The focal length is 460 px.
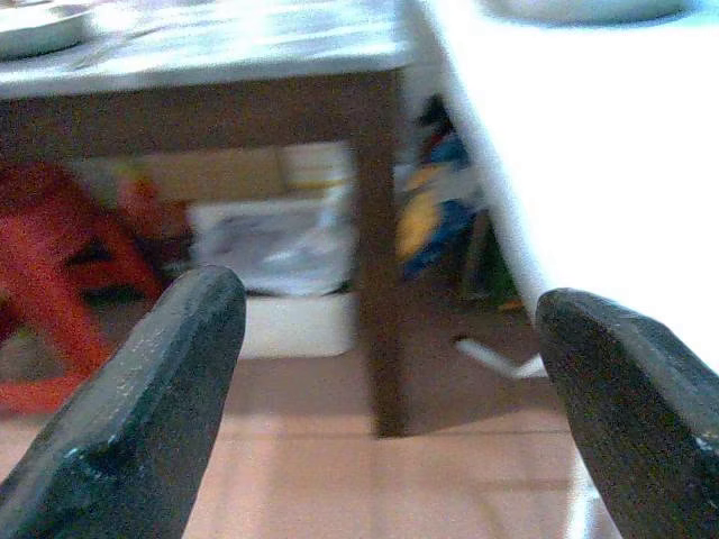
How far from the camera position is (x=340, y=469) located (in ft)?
2.838

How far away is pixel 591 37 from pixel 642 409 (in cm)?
45.4

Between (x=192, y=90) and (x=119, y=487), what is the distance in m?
0.441

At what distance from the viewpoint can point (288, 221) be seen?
103.7 cm

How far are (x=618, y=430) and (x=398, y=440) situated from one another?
88.3 centimetres

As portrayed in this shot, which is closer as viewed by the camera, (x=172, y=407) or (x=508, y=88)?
(x=172, y=407)

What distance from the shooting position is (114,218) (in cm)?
95.1

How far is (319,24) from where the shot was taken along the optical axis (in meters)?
0.524

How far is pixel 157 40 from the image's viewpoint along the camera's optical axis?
0.517 metres

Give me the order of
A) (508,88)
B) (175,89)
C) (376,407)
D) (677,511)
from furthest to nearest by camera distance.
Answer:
(376,407), (175,89), (508,88), (677,511)

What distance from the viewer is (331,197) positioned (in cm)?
107.0

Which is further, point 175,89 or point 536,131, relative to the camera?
point 175,89

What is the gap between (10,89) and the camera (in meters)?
0.432

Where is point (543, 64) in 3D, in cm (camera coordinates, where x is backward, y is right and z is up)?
(-37.4, 14.6, 17.0)

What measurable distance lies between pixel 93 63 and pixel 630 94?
0.487 m

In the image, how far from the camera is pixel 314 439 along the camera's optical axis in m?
0.916

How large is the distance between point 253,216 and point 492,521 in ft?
2.592

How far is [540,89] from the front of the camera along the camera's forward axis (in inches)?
13.16

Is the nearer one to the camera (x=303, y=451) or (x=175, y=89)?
(x=175, y=89)

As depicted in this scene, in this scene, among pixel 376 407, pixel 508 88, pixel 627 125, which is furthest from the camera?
pixel 376 407

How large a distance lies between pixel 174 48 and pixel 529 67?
0.363m

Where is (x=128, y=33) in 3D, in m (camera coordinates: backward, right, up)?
(-0.563, -0.296, 0.296)

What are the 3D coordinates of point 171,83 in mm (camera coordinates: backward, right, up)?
(-422, -182, 174)
